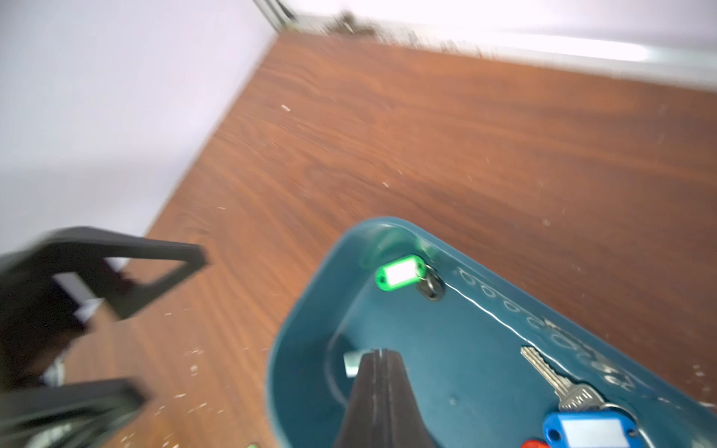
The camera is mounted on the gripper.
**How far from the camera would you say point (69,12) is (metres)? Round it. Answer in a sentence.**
I'd estimate 0.34 meters.

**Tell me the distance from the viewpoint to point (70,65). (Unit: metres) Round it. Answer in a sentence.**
I'd estimate 0.36 meters.

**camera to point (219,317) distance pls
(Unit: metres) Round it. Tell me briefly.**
About 0.32 meters.

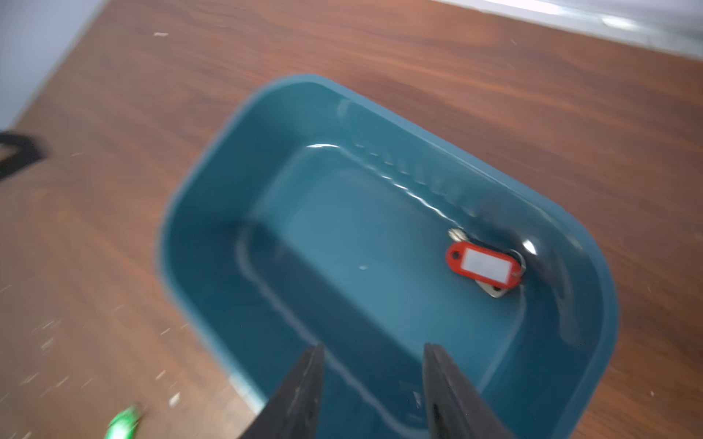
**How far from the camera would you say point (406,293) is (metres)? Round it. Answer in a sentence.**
I'd estimate 0.18 meters.

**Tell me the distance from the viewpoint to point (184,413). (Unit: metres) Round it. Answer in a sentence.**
I'd estimate 0.20 meters.

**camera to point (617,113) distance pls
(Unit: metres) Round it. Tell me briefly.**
About 0.20 meters.

